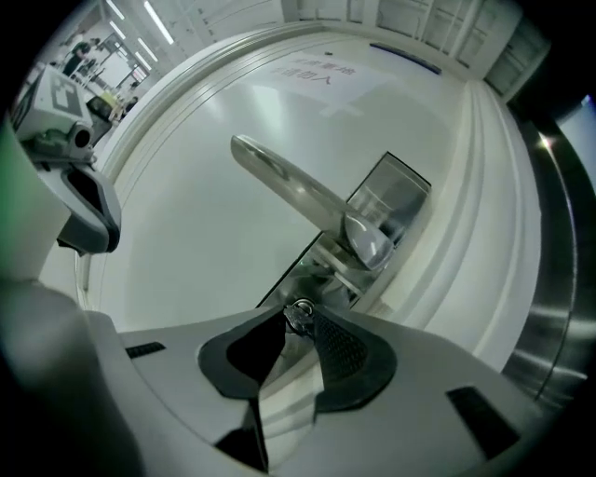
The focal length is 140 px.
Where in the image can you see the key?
(300, 308)

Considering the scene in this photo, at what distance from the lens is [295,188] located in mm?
81

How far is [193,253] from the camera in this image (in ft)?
0.523

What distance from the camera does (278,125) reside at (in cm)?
17.5

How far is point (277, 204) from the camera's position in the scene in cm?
15.4

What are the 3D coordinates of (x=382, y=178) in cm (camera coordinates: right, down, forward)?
(9.2, -6.6, 13.8)

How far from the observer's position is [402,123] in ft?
0.491

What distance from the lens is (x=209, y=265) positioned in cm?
15.3

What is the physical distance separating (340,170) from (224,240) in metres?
0.158

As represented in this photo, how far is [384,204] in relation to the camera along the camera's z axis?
13.2 cm

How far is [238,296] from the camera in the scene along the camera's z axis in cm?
14.2

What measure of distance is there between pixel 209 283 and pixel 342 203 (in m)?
0.171

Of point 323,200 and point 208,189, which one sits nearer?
point 323,200

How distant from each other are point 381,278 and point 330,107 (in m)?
0.247

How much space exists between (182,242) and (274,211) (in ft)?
0.470

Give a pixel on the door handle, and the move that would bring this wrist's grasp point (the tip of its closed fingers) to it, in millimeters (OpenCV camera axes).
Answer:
(298, 191), offset (6, -80, -26)

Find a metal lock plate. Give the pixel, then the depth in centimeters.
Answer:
(399, 197), 13.1 centimeters

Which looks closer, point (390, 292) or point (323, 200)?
point (323, 200)

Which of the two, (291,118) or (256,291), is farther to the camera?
(291,118)

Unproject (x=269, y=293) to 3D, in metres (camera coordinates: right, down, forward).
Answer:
(-0.031, 0.059, 0.137)
